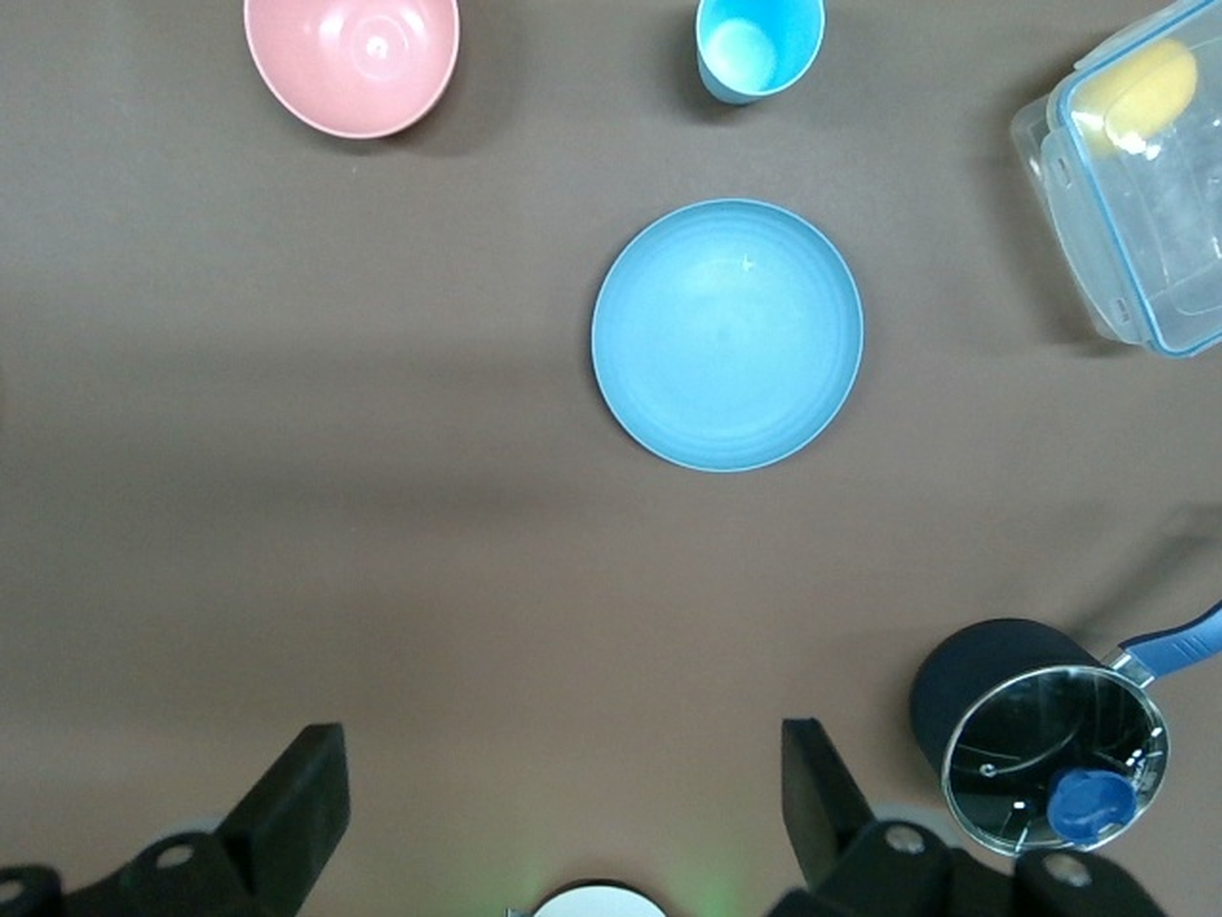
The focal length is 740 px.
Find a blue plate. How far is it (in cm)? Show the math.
Pixel: (728, 314)
Opposite edges: (592, 336), (862, 336)
Apparent size = 862 - 592 = 270 px
Physical size ≈ 20.1 cm
Depth = focal length × physical size / apparent size = 740 × 20.1 / 270 = 55.1 cm
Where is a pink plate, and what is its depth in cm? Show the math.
Pixel: (358, 67)
Opposite edges: (258, 69), (453, 69)
Apparent size = 453 - 258 = 195 px
Physical size ≈ 12.5 cm
Depth = focal length × physical size / apparent size = 740 × 12.5 / 195 = 47.4 cm
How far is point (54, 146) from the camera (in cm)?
52.8
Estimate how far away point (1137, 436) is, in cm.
58.0
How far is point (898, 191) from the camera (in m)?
0.537
